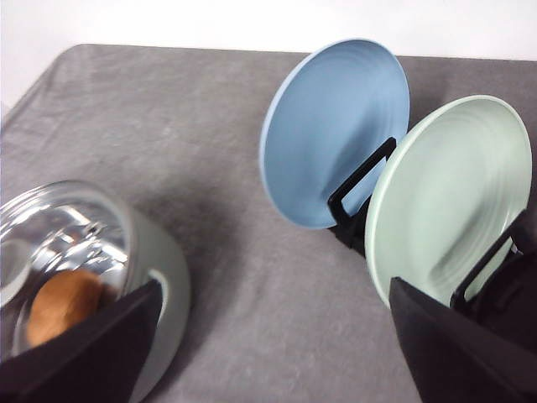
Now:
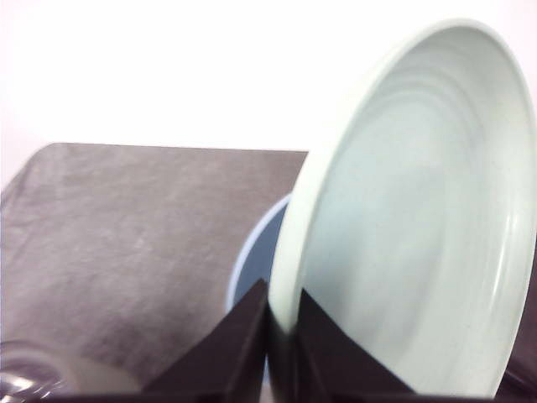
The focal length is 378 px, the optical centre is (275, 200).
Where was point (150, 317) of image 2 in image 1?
[177, 190]
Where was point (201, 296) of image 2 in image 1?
[224, 174]
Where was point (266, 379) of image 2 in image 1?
moved
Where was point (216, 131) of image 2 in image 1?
[242, 31]
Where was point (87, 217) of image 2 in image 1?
[116, 108]
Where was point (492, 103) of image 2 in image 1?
out of view
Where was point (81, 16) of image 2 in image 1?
out of view
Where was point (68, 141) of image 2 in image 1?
[94, 42]
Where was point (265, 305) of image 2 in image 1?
on the gripper
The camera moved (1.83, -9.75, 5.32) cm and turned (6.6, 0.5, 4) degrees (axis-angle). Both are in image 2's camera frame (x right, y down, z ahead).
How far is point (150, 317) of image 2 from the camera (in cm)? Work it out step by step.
Match in image 1: (177, 190)
Lens distortion: small
With the camera's turn undone = (177, 190) rotated by (-6.6, -0.5, -4) degrees = (174, 241)
Shift in y = 241 - 317 = -76 px
Pixels from centre = 241 - 200 = 41 px
Depth = (focal length × move down - pixels from centre × move ahead) / shift = (378 × (-9.75) - 41 × 5.32) / (-76) = (-3685.5 - 218.12) / (-76) = -3903.62 / (-76) = 51.4 cm
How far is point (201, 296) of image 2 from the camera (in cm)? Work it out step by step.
Match in image 1: (224, 174)
Lens distortion: small
With the camera's turn undone = (224, 174) rotated by (-6.6, -0.5, -4) degrees = (221, 221)
Shift in y = 221 - 296 = -75 px
Pixels from centre = 221 - 200 = 21 px
Depth = (focal length × move down - pixels from centre × move ahead) / shift = (378 × (-9.75) - 21 × 5.32) / (-75) = (-3685.5 - 111.72) / (-75) = -3797.22 / (-75) = 50.6 cm
